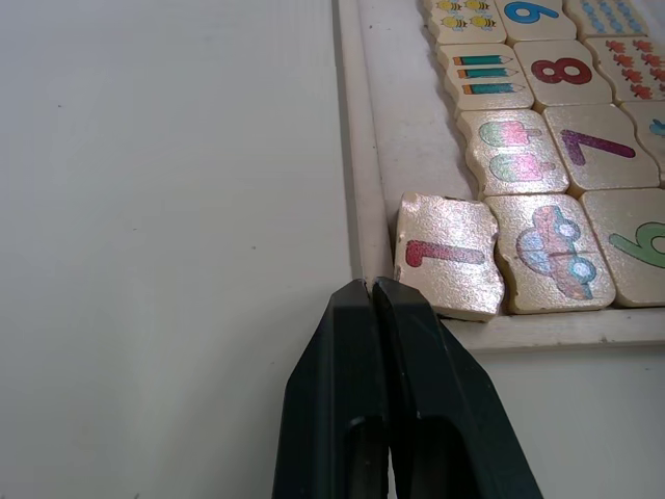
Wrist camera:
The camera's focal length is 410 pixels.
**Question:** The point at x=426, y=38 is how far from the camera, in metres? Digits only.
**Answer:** 0.168

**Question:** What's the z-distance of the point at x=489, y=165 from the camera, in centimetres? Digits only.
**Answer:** 13.2

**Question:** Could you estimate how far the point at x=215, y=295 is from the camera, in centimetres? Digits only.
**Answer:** 11.5

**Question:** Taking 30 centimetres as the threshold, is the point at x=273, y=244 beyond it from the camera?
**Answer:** No

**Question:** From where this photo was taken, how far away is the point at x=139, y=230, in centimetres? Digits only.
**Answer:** 12.6

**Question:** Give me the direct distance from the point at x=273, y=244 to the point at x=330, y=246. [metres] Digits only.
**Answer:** 0.017

